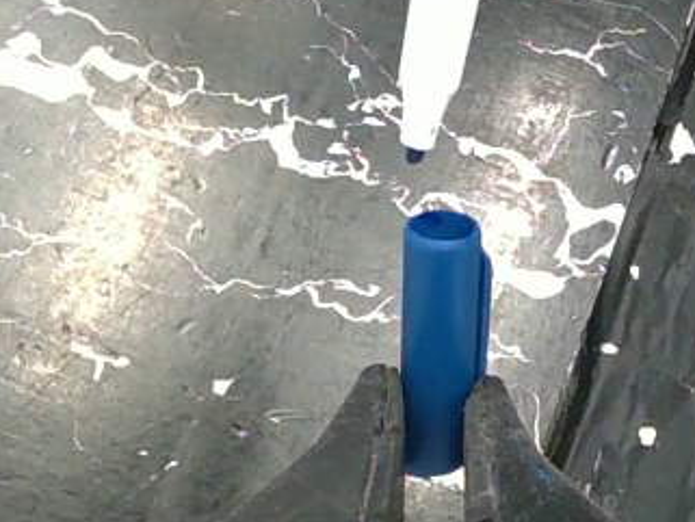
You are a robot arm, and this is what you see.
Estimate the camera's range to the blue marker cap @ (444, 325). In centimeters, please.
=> 13.2 cm or so.
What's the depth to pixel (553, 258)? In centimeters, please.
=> About 28.9 cm.
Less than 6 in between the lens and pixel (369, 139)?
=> no
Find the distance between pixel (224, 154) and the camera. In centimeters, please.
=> Looks like 28.2 cm.
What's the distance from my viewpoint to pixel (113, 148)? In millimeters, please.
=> 278 mm, roughly.
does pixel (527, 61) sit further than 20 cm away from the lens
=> yes
